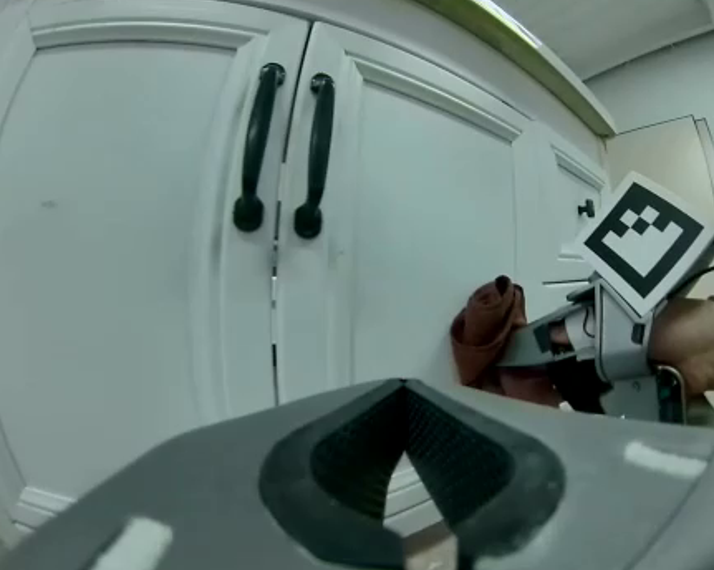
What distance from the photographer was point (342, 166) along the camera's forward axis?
16.6 cm

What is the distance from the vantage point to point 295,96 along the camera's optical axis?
0.15 meters

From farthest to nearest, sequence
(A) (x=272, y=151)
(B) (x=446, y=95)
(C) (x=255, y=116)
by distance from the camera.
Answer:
(B) (x=446, y=95) > (A) (x=272, y=151) > (C) (x=255, y=116)

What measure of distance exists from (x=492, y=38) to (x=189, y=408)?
1.594 ft

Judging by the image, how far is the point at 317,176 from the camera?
0.448ft

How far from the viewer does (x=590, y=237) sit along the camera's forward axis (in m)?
0.11

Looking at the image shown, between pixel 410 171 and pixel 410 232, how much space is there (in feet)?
0.17

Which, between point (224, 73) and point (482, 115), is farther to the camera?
point (482, 115)

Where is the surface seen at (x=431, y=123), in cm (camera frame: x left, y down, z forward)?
(-6.5, -14.8, 19.2)

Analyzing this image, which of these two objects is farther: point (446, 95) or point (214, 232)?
point (446, 95)

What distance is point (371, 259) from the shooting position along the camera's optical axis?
0.594ft

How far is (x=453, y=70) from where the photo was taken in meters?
0.19

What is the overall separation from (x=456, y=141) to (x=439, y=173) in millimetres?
45

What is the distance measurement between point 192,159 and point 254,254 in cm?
7.4

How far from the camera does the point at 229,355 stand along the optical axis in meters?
0.15

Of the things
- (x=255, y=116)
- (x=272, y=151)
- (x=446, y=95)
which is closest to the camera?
(x=255, y=116)

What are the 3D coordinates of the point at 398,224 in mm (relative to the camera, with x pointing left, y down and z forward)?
(-32, -47, 187)

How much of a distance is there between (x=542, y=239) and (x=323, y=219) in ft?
0.86

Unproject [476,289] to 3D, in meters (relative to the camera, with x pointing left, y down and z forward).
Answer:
(-0.111, 0.006, 0.218)

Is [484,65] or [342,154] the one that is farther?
[484,65]

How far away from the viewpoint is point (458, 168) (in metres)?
0.20

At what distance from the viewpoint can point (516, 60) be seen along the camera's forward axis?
0.727 ft

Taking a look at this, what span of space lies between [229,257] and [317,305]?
0.06 meters
